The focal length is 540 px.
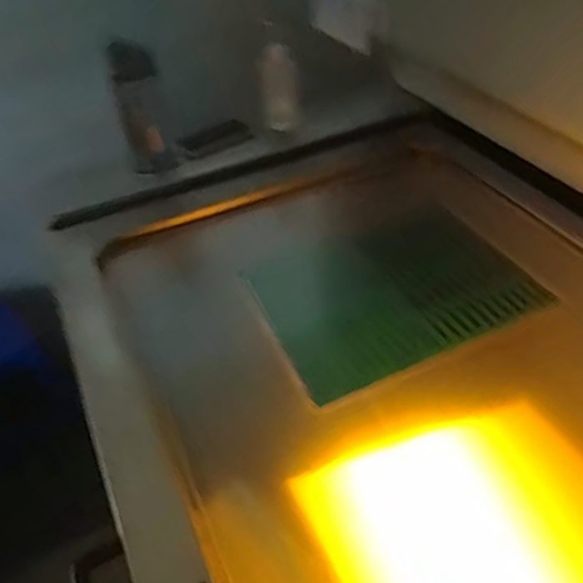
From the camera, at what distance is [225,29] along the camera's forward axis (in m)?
1.51

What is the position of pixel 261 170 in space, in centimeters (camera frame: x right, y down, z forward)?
(-6.3, -25.9, 115.8)

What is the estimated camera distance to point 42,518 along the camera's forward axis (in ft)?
5.50

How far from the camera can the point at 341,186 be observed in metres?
1.17

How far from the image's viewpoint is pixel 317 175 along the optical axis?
1.19 meters

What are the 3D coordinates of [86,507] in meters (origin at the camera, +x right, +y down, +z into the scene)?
(-0.646, 0.680, 1.707)

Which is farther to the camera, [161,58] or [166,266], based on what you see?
[161,58]

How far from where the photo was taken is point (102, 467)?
0.69 meters

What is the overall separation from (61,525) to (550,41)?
1780 mm

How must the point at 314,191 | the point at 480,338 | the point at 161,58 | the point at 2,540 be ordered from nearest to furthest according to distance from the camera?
1. the point at 480,338
2. the point at 314,191
3. the point at 161,58
4. the point at 2,540

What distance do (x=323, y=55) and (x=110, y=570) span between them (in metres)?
1.33

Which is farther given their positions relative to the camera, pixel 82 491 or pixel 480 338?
pixel 82 491

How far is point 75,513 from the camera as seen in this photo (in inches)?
66.57

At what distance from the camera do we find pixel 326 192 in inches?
44.50

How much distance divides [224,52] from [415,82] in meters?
0.73

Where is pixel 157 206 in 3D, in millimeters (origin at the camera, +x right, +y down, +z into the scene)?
(-272, -172, 1104)

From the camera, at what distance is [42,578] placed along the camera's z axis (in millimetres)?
1584

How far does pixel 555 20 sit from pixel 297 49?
735mm

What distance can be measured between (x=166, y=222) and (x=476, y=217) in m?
0.64

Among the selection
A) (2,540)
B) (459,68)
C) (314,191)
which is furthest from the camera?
(2,540)

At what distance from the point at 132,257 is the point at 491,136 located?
73.5cm

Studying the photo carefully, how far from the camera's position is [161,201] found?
1104mm

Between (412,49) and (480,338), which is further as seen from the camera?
(412,49)
